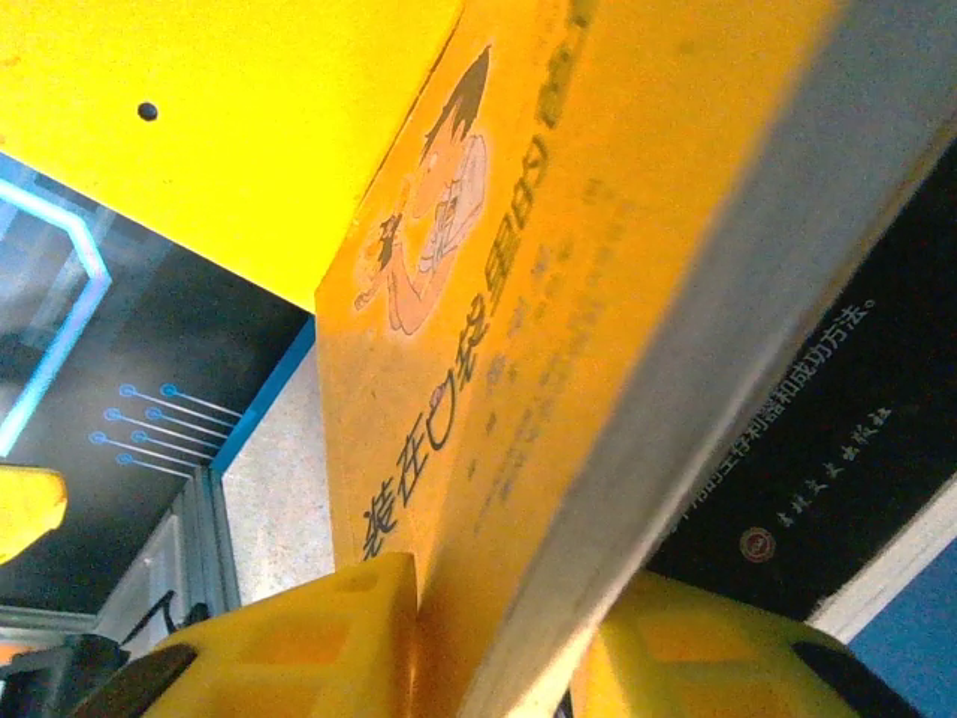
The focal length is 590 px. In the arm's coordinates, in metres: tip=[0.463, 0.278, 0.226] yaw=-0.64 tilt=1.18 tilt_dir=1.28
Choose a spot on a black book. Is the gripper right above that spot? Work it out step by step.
Black book: at (838, 434)
Where the gripper would land: (489, 582)
Offset right in the picture ~ 0.050 m
Offset up in the picture ~ 0.023 m
Picture right, in the arm's axes = (cos(yaw), sin(yaw)) = (cos(-0.64), sin(-0.64)) = (0.802, -0.597)
Picture up, in the arm's axes = (-sin(yaw), cos(yaw)) = (0.597, 0.802)
Move = offset right * picture right + offset up * picture up = 0.050 * (0.802, -0.597) + 0.023 * (0.597, 0.802) = (0.054, -0.011) m
New position = tip + move = (0.463, 0.278) + (0.054, -0.011) = (0.517, 0.267) m
Length of the move = sqrt(0.054**2 + (-0.011)**2) = 0.055 m
Lined up (within 0.02 m)? 0.055 >= 0.02, so no
